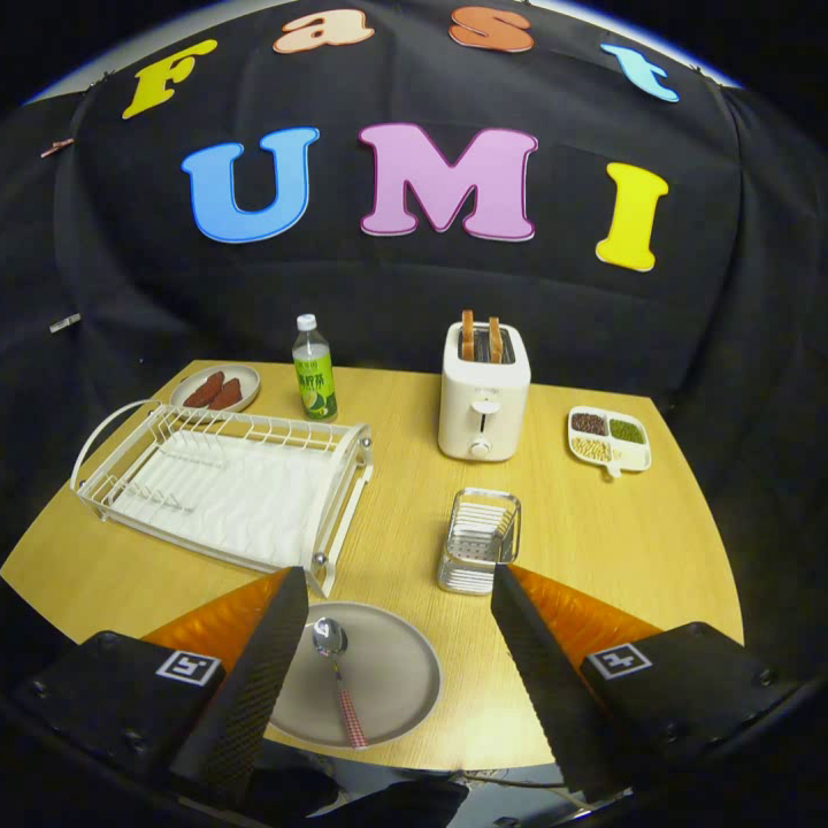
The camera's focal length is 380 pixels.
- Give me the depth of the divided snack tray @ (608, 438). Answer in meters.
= 0.576
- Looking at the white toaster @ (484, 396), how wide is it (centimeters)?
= 11.8
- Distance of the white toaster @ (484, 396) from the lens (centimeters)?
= 48.7
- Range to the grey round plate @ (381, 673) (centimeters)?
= 29.6
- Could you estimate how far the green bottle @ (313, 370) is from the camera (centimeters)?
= 57.4
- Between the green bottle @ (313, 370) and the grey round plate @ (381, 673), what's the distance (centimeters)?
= 48.6
